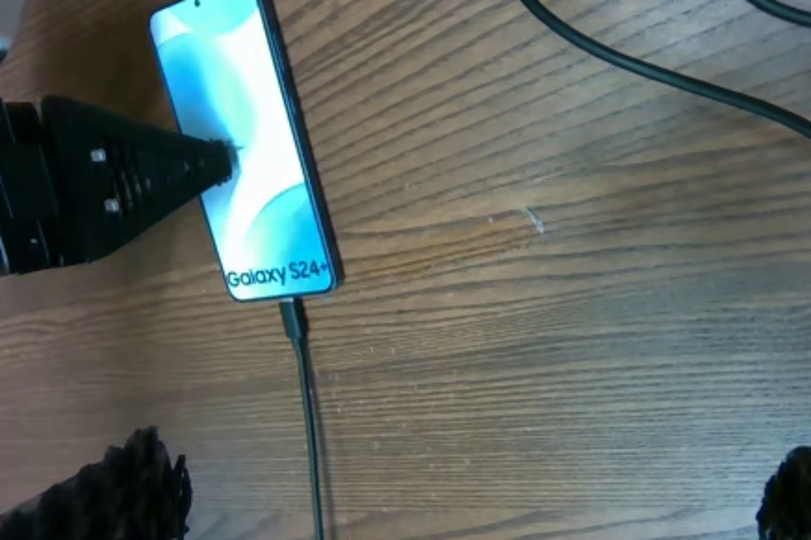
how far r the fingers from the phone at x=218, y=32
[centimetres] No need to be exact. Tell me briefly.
Measured from the fingertips, the phone at x=218, y=32 is 28 centimetres away.
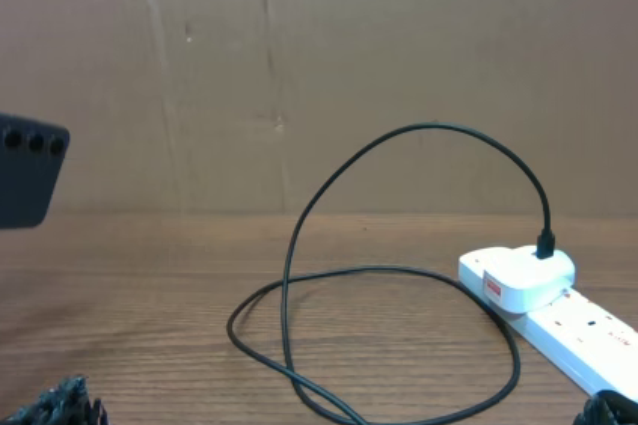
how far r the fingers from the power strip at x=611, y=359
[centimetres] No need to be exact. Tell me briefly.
Measured from the fingertips, the power strip at x=611, y=359 is 30 centimetres away.
